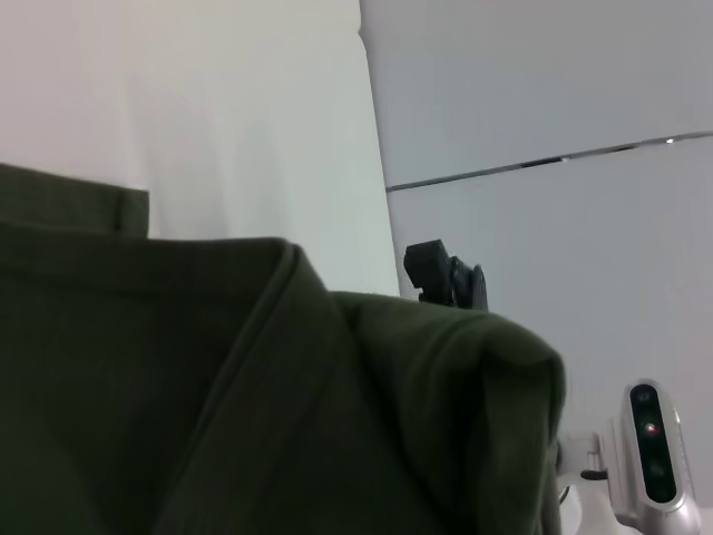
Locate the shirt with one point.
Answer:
(224, 390)

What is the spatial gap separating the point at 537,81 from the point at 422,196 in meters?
0.168

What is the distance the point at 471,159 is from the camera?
0.742 m

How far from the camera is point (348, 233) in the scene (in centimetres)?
66.2

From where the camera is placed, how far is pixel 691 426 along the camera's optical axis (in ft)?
2.250

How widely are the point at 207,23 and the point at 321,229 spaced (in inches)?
7.92

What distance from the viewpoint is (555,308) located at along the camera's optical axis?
720 millimetres

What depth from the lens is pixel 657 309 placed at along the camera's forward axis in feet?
2.241

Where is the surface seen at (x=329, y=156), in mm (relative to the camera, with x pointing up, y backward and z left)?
(109, -641, 19)

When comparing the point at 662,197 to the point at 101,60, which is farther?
the point at 662,197

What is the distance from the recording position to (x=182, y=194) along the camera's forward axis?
1.364 feet

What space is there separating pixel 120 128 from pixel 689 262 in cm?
54.8

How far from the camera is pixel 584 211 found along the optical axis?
70.1 cm

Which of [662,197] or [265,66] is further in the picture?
[662,197]

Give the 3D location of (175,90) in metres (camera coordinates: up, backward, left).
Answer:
(0.112, -0.423, 0.107)

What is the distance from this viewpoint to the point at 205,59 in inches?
18.16

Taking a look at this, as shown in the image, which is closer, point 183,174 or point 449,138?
point 183,174

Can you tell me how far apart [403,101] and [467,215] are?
148mm
